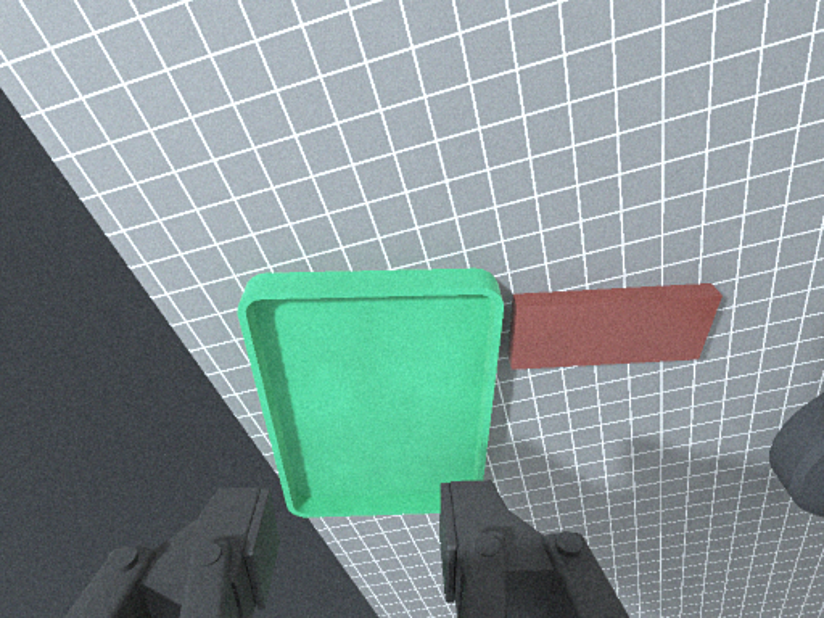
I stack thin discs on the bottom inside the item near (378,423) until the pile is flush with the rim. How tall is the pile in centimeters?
0.9
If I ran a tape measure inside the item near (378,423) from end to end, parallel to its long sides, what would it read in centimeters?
12.8
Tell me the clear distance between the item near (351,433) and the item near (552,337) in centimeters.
0.6
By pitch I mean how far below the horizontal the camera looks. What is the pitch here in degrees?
53
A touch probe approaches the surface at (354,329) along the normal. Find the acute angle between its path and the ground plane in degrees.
90
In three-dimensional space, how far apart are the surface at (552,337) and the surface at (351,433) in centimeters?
9.9
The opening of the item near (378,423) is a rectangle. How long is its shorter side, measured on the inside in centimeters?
8.7
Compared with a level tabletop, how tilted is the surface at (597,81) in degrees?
0
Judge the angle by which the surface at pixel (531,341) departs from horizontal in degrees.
0
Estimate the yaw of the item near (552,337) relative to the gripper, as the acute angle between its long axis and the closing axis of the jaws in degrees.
3
